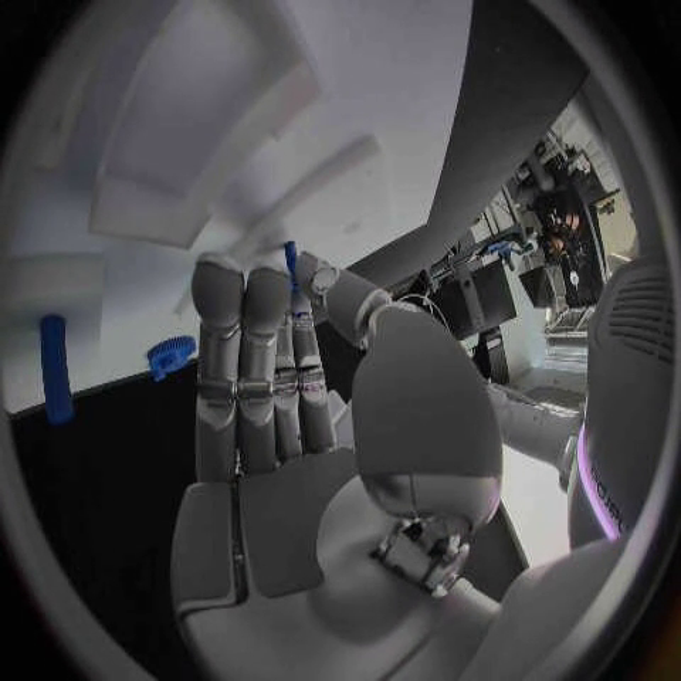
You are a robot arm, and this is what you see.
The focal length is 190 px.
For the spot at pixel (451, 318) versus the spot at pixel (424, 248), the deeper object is the spot at pixel (451, 318).
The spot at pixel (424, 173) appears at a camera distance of 111 mm.
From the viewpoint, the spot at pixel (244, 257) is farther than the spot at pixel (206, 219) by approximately 43 mm.
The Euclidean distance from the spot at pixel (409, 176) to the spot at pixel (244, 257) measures 123 mm.
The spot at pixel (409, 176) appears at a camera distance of 110 mm.
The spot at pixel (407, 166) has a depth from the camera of 99 mm.
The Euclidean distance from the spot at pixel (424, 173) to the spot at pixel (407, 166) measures 24 mm.
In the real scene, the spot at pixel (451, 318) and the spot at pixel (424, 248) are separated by 930 mm, point to point.
